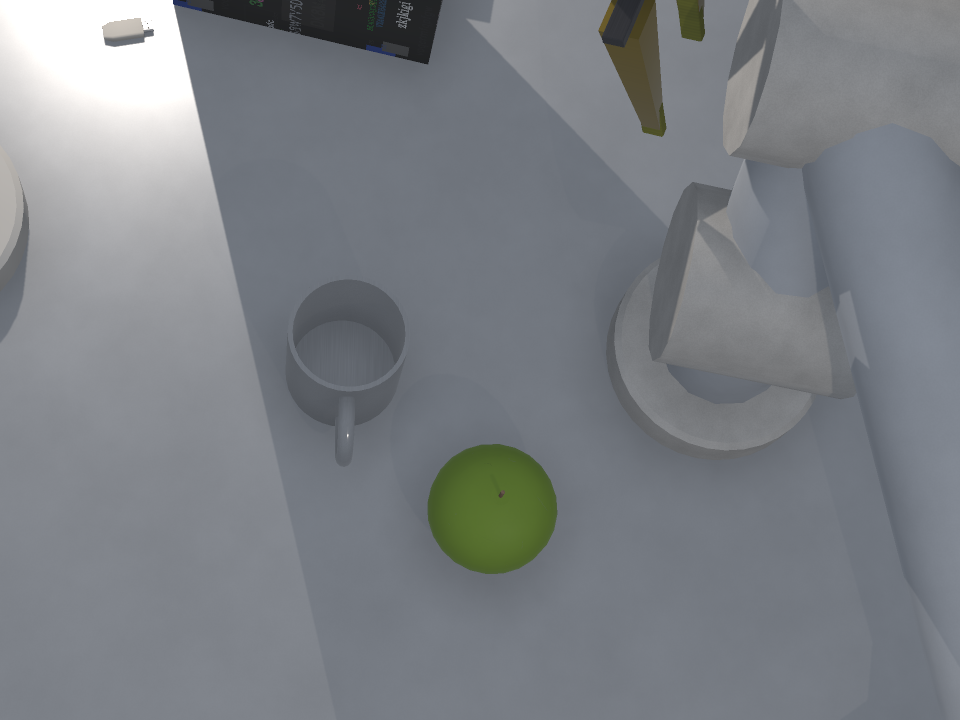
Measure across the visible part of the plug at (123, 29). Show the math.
Physical size ≈ 3.4 cm
Opposite edges: (103, 33), (152, 25)
Apparent size = √((152 - 103)² + (33 - 25)²) = 50 px
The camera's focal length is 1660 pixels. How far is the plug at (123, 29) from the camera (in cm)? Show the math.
Depth = focal length · physical size / apparent size = 1660 · 3.4 / 50 = 112.9 cm
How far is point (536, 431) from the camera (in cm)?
109.5
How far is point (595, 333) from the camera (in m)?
1.120
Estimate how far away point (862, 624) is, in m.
1.085
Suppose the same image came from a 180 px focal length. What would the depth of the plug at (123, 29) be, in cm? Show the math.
Depth = focal length · physical size / apparent size = 180 · 3.4 / 50 = 12.2 cm
